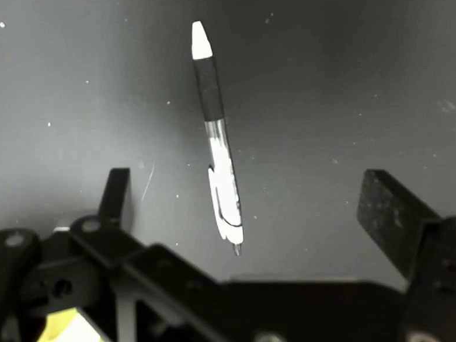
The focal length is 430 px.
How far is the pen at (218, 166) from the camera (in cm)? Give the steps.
Real size ≈ 14.2 cm
Endpoints: (194, 22), (234, 253)
Size in the image = sqrt((234 - 194)^2 + (253 - 22)^2) = 234 px
Depth = focal length * real size / size in the image = 430 * 14.2 / 234 = 26.1 cm
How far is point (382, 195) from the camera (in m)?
0.14
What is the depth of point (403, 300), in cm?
8.0
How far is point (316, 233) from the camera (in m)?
0.26
